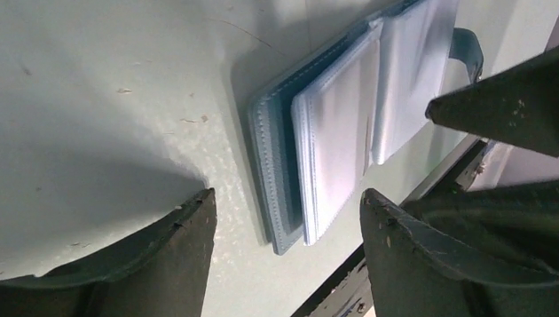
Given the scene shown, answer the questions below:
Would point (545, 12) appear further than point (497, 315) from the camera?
Yes

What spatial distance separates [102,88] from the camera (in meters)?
0.102

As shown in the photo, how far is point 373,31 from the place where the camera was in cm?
16.7

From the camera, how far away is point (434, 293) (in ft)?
0.232

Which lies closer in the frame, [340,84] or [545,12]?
[340,84]

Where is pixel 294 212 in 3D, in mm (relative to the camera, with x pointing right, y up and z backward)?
(7, -26, -187)

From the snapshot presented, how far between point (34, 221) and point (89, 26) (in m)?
0.055

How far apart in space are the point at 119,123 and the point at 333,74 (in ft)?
0.263

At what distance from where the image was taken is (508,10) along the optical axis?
0.307 meters

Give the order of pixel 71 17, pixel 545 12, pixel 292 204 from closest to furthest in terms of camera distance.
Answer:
pixel 71 17
pixel 292 204
pixel 545 12

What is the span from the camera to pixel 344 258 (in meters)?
0.300

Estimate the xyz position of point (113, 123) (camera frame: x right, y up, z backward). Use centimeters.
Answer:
(-4.7, 1.0, -10.9)

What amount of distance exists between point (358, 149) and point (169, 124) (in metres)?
0.110

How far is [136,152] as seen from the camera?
0.119 metres

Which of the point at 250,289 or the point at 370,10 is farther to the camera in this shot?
the point at 250,289

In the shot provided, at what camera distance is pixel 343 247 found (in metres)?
0.288

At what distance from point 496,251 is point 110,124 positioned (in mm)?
136

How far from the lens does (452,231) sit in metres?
0.141

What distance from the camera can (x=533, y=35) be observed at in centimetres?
40.5

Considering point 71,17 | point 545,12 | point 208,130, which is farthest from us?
point 545,12

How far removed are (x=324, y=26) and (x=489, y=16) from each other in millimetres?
199

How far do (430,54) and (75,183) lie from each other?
0.190 m

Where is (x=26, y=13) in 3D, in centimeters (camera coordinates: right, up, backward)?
(-5.5, 3.1, -8.3)
